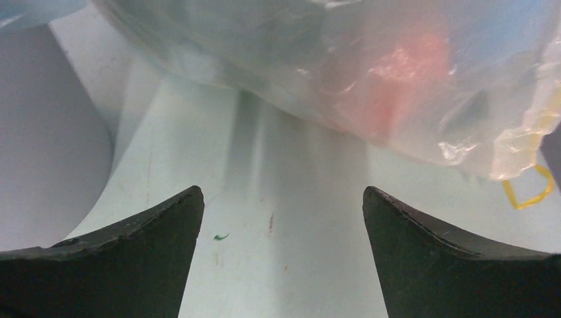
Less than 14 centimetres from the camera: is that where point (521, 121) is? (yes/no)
no

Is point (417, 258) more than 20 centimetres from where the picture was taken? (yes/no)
no

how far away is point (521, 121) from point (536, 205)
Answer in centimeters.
11.4

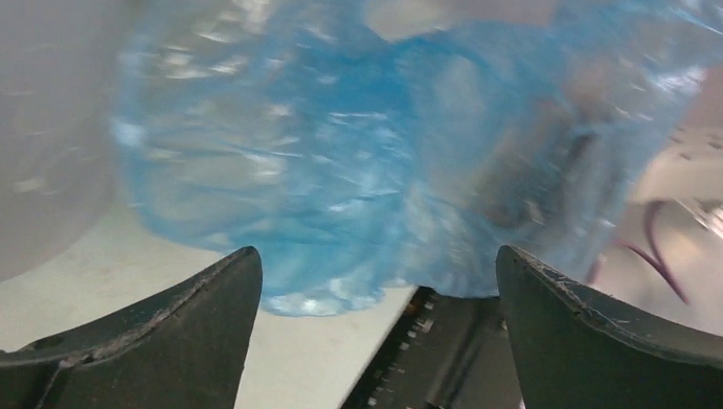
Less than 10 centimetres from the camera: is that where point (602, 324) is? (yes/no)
yes

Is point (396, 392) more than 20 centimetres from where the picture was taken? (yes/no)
yes

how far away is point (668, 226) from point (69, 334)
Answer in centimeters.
72.4

